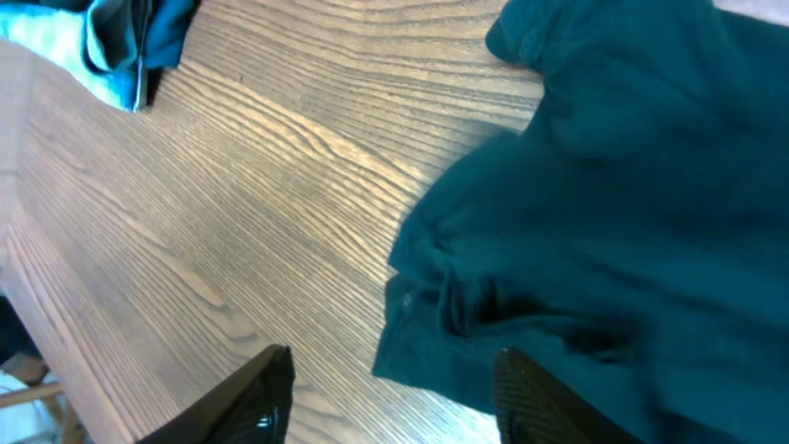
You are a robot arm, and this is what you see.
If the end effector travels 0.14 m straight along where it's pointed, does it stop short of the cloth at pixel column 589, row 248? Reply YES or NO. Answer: NO
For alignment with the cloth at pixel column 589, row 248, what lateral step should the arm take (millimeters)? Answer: Right: 84 mm
